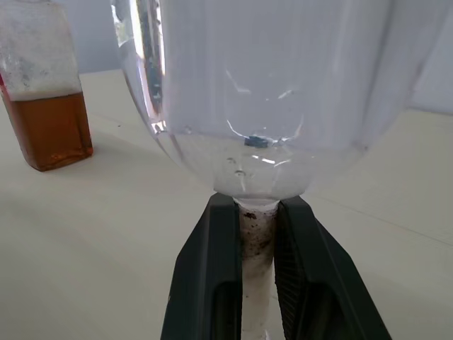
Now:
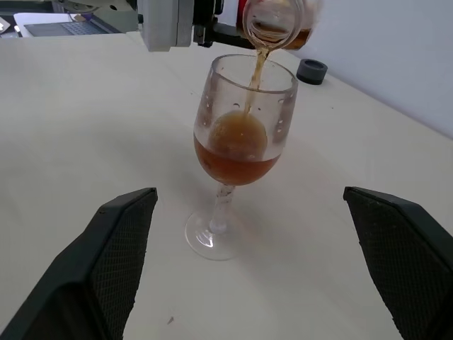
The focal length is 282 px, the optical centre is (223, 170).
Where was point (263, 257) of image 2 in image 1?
out of view
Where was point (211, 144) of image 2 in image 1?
moved
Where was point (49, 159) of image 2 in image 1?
out of view
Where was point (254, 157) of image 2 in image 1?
moved
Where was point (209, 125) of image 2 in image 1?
moved
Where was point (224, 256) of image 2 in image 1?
out of view
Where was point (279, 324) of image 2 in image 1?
out of view
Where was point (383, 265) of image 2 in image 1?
on the gripper
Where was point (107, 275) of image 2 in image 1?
on the gripper
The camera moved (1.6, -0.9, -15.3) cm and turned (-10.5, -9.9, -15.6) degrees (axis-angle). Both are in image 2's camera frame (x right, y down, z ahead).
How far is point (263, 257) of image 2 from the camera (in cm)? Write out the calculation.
In image 1: out of view, so can't triangulate
Depth by eye ≈ 28.9 cm
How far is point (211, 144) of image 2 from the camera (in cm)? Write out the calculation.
In image 1: it moved, so can't triangulate
Depth by eye ≈ 20.3 cm
